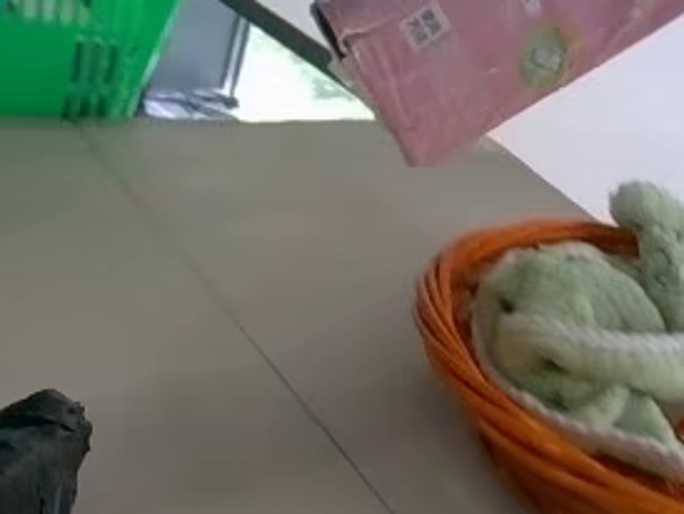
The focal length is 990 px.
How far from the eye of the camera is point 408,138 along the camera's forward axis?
33.9 cm

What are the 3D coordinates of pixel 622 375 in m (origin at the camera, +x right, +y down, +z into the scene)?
(0.133, 0.057, 0.471)

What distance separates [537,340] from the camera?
461 millimetres

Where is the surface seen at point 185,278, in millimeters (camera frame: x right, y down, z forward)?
(-88, 13, 552)

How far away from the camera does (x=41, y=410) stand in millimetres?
93

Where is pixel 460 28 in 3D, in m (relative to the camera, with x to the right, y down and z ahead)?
(0.037, -0.072, 0.326)

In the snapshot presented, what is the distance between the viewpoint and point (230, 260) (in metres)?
0.58

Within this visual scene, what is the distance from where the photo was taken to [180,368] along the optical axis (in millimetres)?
481

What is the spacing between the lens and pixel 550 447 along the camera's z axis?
1.332ft

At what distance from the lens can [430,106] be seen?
0.34 m

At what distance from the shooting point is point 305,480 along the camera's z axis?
43.9cm

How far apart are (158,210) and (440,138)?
1.004 ft

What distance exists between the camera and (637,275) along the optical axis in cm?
53.2
